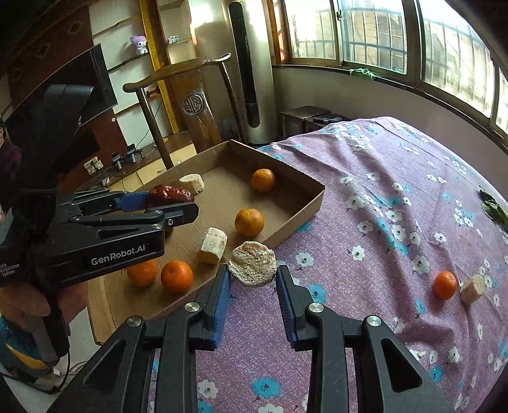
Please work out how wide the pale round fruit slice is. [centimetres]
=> 2.9 centimeters
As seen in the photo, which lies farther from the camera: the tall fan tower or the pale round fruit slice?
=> The tall fan tower
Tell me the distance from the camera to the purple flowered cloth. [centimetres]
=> 21.2 centimeters
